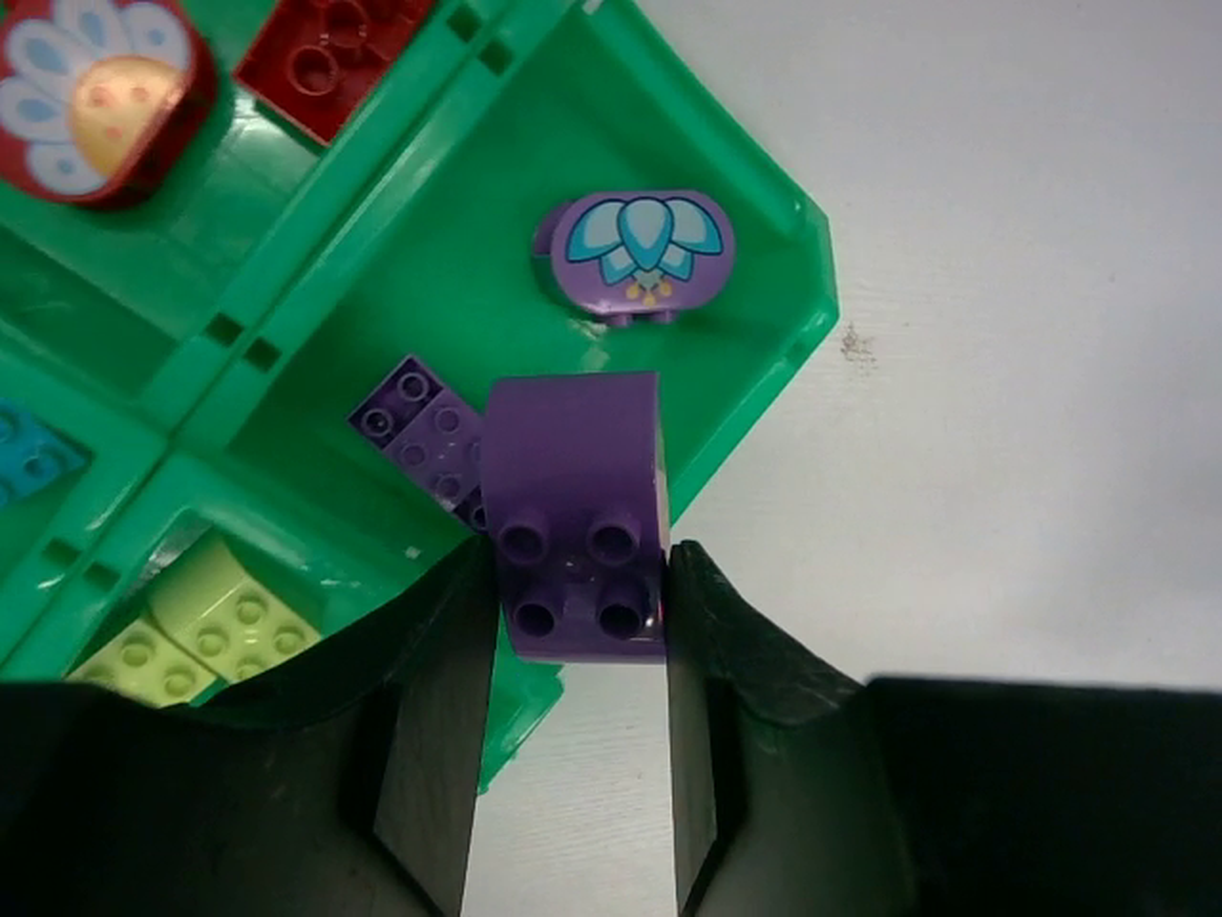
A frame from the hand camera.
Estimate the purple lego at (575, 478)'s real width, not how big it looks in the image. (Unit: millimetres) 33
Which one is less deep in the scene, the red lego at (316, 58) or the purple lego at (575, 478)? purple lego
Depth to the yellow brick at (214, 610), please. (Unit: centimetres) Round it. 23
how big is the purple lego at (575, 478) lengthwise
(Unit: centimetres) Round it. 5
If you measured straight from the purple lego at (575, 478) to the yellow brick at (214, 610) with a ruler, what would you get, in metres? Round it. 0.16
